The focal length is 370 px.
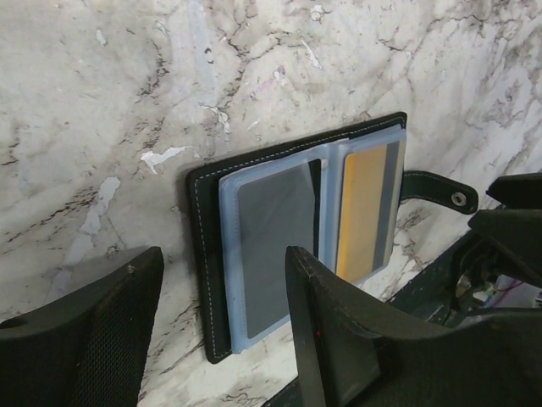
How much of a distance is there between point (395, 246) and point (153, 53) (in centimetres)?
22.6

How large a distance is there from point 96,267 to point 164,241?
0.093 ft

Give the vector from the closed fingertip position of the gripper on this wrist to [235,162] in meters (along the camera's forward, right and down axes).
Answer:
(0.008, 0.004, -0.038)

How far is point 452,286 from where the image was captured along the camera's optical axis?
37.9cm

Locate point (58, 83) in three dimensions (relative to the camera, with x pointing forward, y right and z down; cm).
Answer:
(10.8, -6.5, -3.7)

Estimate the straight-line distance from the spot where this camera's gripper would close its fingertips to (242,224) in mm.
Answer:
19

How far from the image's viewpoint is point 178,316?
0.165 meters

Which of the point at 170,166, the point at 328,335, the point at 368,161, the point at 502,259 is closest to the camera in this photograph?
the point at 328,335

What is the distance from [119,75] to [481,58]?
0.901ft

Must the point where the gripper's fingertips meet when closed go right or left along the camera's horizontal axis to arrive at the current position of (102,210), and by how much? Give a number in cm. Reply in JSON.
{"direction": "left", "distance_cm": 4.2}

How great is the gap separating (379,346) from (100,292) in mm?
69

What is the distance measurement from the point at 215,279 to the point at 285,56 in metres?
0.104

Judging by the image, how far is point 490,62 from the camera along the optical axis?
0.981ft

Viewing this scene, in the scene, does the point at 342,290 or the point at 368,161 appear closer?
the point at 342,290

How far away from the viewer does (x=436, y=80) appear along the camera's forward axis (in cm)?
25.4

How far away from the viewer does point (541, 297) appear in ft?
1.700

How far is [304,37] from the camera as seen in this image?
0.168 meters

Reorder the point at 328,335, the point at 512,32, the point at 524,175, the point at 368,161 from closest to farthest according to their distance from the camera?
the point at 328,335 → the point at 368,161 → the point at 524,175 → the point at 512,32

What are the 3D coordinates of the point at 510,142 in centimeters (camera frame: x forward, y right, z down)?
(37.9, 23.4, -6.0)

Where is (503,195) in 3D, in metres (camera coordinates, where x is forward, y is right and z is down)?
(0.252, 0.152, -0.005)

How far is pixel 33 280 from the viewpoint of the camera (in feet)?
0.387

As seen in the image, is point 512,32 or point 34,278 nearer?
point 34,278

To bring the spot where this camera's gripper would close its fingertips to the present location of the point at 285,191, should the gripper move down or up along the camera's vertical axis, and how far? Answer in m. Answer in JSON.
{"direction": "up", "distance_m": 0.026}

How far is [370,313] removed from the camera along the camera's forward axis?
0.082 meters

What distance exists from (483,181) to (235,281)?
29.8 centimetres

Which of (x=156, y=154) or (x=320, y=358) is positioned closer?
(x=320, y=358)

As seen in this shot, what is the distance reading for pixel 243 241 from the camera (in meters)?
0.165
